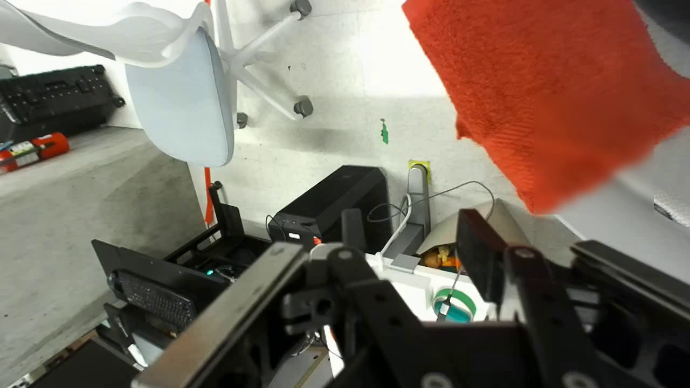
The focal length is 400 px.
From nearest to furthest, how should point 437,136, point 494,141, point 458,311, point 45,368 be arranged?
point 494,141, point 458,311, point 437,136, point 45,368

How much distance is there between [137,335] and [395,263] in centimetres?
125.7

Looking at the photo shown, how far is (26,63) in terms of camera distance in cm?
271.6

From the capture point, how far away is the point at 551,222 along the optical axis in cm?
124.8

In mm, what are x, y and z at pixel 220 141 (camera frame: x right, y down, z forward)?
(-400, -169, 1276)

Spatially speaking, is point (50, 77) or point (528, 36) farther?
point (50, 77)

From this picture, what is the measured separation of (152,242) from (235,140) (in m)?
0.721

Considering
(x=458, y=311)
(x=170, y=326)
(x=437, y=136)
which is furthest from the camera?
(x=170, y=326)

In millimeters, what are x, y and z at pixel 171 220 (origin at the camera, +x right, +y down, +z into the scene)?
(-932, 143, 2139)

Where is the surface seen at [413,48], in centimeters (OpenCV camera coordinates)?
(22.0, -46.5, 126.2)

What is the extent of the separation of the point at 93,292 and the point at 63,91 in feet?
3.561

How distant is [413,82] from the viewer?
4.283 ft

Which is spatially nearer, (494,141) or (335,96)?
(494,141)

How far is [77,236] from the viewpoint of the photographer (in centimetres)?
176.9

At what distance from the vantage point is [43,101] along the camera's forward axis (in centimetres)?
201.8

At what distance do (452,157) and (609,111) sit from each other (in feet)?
3.464

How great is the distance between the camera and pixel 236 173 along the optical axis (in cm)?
200.8

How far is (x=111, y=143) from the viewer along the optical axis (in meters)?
2.060

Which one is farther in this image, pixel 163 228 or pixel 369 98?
pixel 163 228

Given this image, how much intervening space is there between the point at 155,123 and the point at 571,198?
1.427m

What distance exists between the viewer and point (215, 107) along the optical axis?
1215 millimetres

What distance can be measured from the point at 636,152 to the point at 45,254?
2040 mm

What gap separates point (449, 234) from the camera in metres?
1.243
